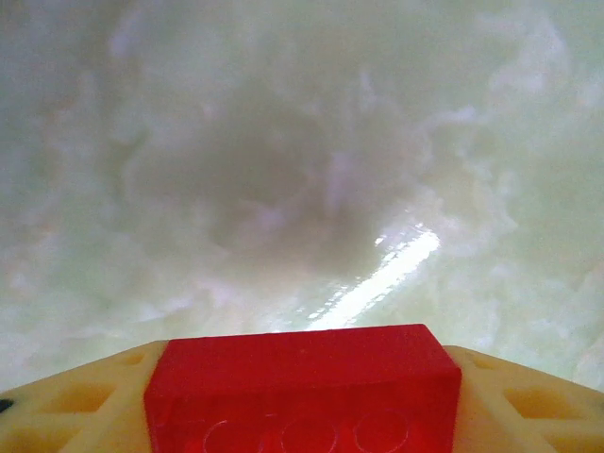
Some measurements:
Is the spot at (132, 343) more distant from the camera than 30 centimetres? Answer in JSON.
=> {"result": false}
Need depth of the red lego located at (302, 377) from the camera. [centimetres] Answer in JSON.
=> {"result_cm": 7.4}
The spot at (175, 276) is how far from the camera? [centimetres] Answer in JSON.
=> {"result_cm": 14.5}
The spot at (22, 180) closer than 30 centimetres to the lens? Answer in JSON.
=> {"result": true}
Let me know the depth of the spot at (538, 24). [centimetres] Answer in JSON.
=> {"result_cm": 13.0}
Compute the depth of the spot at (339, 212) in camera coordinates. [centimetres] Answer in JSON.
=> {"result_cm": 14.2}
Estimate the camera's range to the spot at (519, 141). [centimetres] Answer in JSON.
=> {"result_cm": 13.8}
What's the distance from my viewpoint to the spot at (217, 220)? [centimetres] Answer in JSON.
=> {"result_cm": 14.1}
